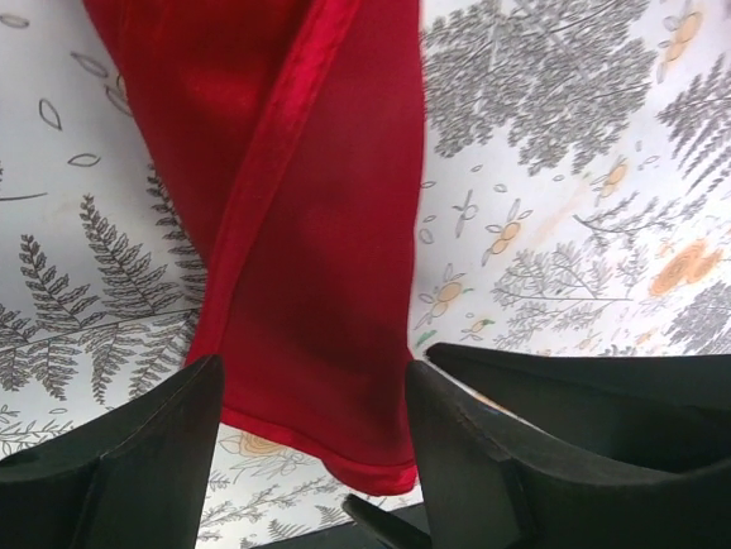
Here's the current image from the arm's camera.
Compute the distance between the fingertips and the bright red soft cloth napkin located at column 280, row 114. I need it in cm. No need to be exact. Approximately 7 cm
